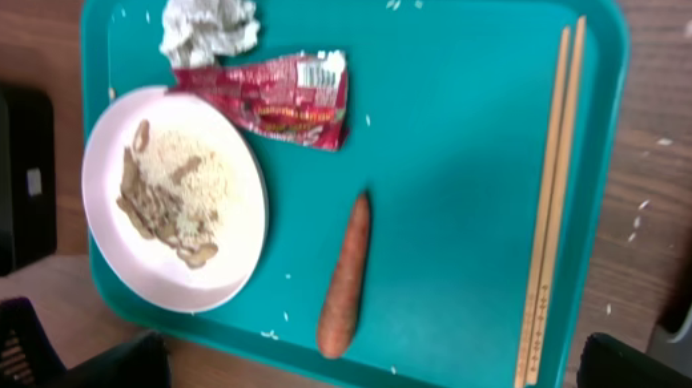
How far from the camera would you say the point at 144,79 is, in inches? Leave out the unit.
14.8
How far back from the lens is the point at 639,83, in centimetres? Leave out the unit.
24.4
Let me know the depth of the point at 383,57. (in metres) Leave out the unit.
0.296
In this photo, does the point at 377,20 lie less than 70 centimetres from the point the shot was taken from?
yes
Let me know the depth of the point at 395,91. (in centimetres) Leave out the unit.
29.7
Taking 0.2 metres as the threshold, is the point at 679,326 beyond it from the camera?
yes
